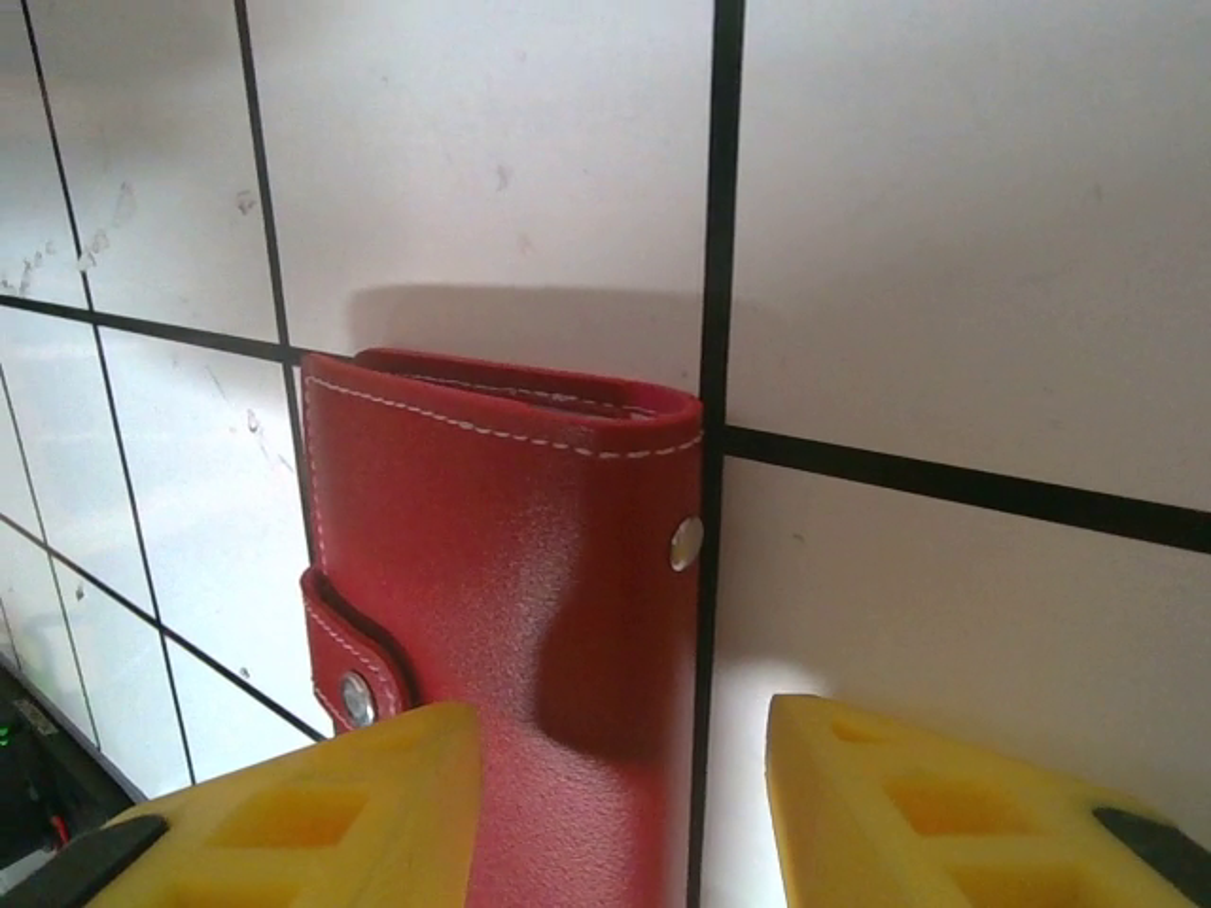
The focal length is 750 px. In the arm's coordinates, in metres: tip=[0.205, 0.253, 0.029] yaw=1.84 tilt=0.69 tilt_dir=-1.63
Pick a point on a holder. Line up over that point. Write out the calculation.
Holder: pixel (511, 587)
Going straight down, the gripper lands at: (622, 737)
Offset right in the image ≈ -0.015 m
Offset up in the image ≈ 0.019 m
Image right, in the arm's axes = (cos(yaw), sin(yaw)) = (cos(1.84), sin(1.84)) = (-0.266, 0.964)
Image up, in the arm's axes = (-sin(yaw), cos(yaw)) = (-0.964, -0.266)
Move = offset right × image right + offset up × image up = -0.015 × (-0.266, 0.964) + 0.019 × (-0.964, -0.266) = (-0.014, -0.020) m
Target = tip + move = (0.205, 0.253) + (-0.014, -0.020) = (0.191, 0.233) m
Distance to move = √((-0.014)² + (-0.020)²) = 0.024 m
Lined up already (within 0.02 m)? 0.024 ≥ 0.02, so no
